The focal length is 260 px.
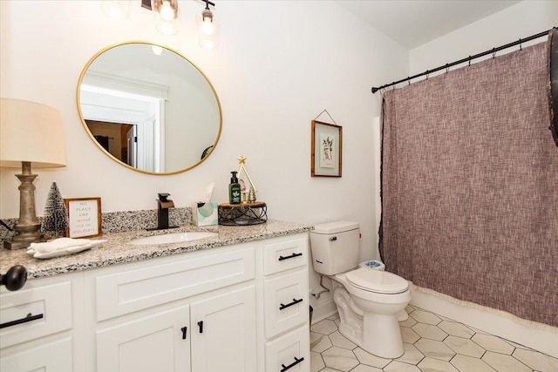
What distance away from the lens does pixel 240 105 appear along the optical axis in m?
1.72

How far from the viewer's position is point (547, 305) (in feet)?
5.53

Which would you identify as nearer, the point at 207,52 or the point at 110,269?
the point at 110,269

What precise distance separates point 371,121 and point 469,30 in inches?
49.4

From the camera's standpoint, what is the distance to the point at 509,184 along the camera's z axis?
1.83m

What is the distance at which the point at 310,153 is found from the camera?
2092 millimetres

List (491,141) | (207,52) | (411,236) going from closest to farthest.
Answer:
1. (207,52)
2. (491,141)
3. (411,236)

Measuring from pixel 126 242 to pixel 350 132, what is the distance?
1.98m

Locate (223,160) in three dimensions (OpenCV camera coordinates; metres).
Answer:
(-0.35, -0.16, 1.65)

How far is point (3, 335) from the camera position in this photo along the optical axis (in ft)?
2.29

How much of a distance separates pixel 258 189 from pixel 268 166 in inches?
6.9

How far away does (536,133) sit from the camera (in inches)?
67.9

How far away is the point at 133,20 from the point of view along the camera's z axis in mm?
1361

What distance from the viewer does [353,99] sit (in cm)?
244

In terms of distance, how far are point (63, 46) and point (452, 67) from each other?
126 inches

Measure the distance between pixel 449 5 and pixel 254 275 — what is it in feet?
8.98

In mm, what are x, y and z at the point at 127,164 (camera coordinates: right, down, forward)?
(-769, -111, 1344)

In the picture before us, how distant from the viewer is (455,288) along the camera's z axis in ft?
6.88

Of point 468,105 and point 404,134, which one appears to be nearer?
point 468,105

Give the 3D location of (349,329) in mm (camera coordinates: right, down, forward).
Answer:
(518, 1061, 1948)

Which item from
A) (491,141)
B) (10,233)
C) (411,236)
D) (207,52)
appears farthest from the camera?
(411,236)

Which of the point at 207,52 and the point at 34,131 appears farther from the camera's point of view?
the point at 207,52

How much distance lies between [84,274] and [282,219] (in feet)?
4.18
